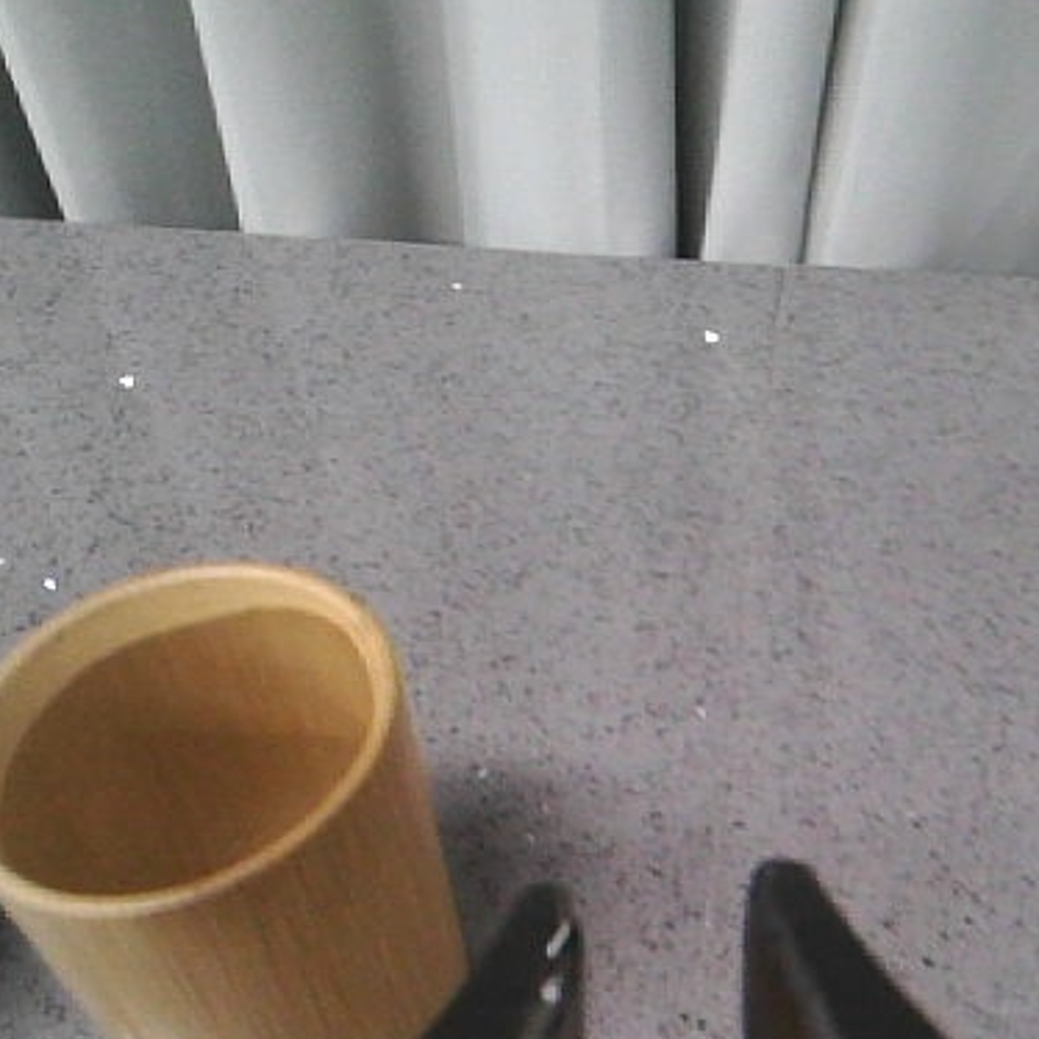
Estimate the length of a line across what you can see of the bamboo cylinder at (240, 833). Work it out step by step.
True size: about 8.0 cm
Edge pixels: (63, 984), (404, 694)
Apparent size = sqrt((404 - 63)^2 + (984 - 694)^2) = 448 px
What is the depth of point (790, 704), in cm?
41.5
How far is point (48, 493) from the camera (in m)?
0.479
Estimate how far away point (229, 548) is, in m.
0.461
